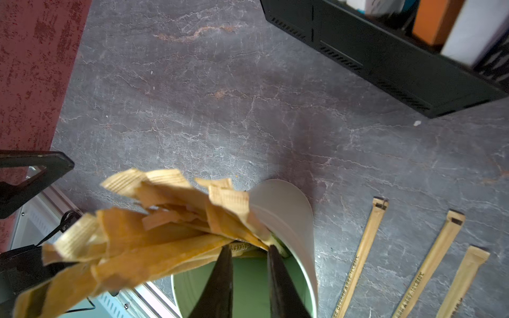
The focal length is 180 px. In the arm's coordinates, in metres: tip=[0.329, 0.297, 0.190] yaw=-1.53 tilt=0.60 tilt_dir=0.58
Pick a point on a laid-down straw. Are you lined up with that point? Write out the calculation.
Laid-down straw: pixel (380, 204)
Spot straight below the gripper: (292, 198)
Error right in the picture ≈ 0.109 m
Error up in the picture ≈ 0.000 m
Picture right, in the arm's axes = (cos(yaw), sin(yaw)) = (cos(-1.53), sin(-1.53)) = (0.041, -0.999)
Picture up, in the arm's axes = (-sin(yaw), cos(yaw)) = (0.999, 0.041)
Move = error right · picture right + error up · picture up = 0.109 · (0.041, -0.999) + 0.000 · (0.999, 0.041) = (0.004, -0.109) m
New position = tip + move = (0.329, 0.297) + (0.004, -0.109) = (0.333, 0.188) m
Length of the move = √(0.004² + (-0.109)²) = 0.109 m
Lined up (within 0.02 m)? 0.109 ≥ 0.02, so no
